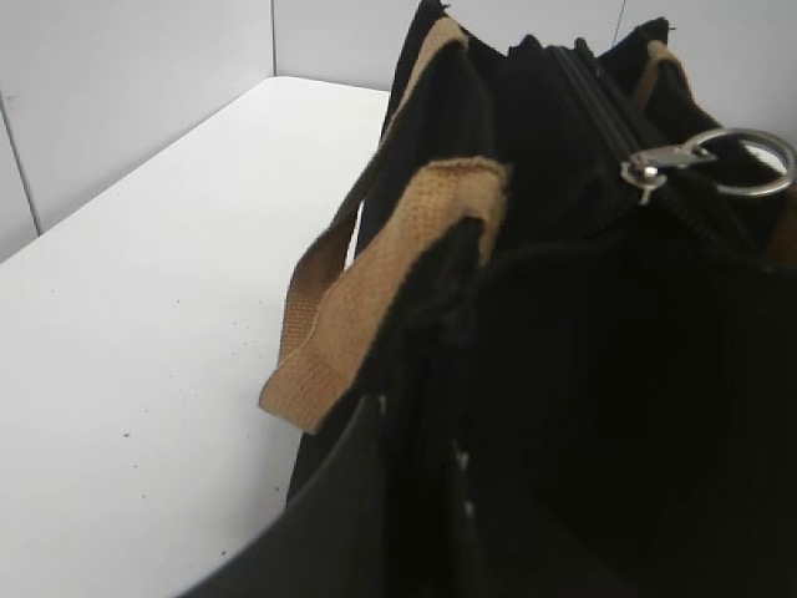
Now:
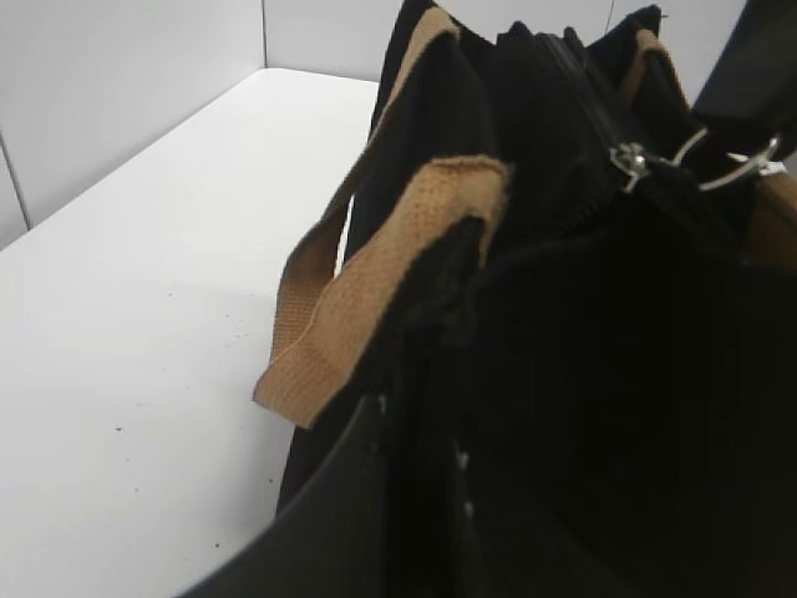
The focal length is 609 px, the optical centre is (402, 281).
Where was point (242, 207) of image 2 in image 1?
[250, 214]
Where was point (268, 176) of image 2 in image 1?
[276, 183]
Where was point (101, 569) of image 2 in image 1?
[106, 576]
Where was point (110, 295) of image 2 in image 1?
[118, 301]
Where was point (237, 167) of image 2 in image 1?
[245, 174]
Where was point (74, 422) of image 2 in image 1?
[81, 427]
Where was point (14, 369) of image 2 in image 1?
[22, 373]
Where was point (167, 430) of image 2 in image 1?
[174, 436]
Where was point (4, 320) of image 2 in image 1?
[13, 325]
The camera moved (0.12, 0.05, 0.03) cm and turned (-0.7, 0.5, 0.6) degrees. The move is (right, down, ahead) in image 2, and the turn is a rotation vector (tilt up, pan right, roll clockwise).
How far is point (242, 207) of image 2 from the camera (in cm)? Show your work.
Match in image 1: (250, 214)
Lens distortion: small
With the camera's turn undone = (250, 214) rotated by (0.7, -0.5, -0.6) degrees = (243, 208)
Parallax in x = 243 − 242 = 1 px, too small to triangulate
Depth by eye ≈ 42.5 cm
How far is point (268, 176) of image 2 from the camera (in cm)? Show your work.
Match in image 1: (276, 183)
Lens distortion: small
With the camera's turn undone = (276, 183) rotated by (0.7, -0.5, -0.6) degrees = (269, 177)
Parallax in x = 269 − 268 = 1 px, too small to triangulate
Depth by eye ≈ 46.7 cm
